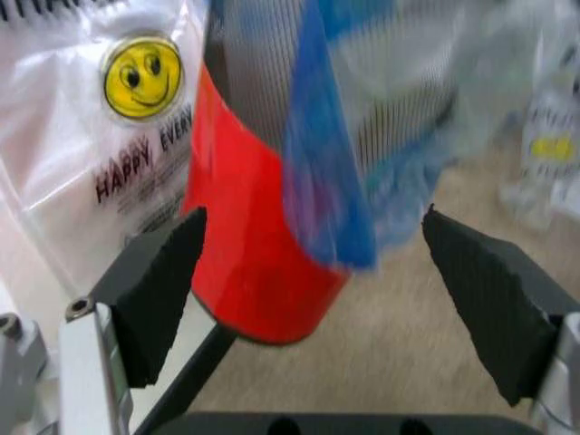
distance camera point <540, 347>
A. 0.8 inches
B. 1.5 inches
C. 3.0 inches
C. 3.0 inches
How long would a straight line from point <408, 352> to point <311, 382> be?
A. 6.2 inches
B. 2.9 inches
A. 6.2 inches
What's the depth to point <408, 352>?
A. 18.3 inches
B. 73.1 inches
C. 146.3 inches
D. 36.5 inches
A. 18.3 inches
